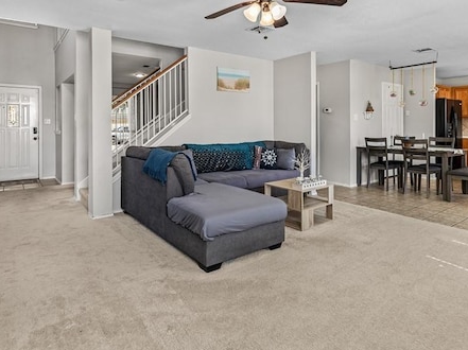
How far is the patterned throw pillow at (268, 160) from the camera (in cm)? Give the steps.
Endpoints: (268, 148), (268, 169)
Actual size ≈ 34.2 cm
Size in the image = 169 − 148 = 21 px
Focal length ≈ 320 px
Distance from the camera = focal length × actual size ÷ size in the image = 320 × 34.2 ÷ 21 = 521.1 cm
